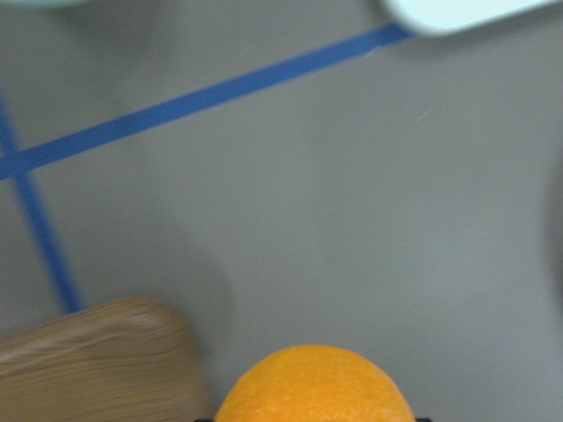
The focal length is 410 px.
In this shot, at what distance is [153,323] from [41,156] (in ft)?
0.352

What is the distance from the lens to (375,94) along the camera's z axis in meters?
0.234

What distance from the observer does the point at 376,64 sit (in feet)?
0.759

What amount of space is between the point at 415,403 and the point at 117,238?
0.687ft

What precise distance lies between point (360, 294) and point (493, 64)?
0.516ft

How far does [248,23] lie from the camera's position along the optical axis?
21.8 centimetres

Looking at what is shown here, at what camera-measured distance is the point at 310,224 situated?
23.9cm

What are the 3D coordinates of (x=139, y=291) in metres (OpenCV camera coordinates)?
(-0.079, 0.044, 0.227)

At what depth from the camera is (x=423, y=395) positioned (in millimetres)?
262

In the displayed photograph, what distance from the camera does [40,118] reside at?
21.0 cm

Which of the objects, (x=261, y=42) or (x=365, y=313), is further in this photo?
(x=365, y=313)

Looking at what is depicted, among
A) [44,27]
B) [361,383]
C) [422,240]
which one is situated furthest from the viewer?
[422,240]

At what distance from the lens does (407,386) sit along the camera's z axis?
0.259 meters

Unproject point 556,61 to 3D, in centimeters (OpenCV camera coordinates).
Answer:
(16.6, -9.1, 24.4)

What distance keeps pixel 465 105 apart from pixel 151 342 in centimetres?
22.6

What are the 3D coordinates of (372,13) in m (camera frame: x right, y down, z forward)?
(0.050, -0.110, 0.224)

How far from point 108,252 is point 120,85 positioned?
0.089m

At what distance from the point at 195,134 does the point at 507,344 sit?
0.235 metres

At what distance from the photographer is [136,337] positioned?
22.4 centimetres

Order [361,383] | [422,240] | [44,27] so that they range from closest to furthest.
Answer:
[361,383] → [44,27] → [422,240]

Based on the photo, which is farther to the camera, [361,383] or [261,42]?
[261,42]

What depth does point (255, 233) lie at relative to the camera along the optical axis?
0.770 feet

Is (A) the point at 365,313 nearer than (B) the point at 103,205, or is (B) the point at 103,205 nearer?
(B) the point at 103,205
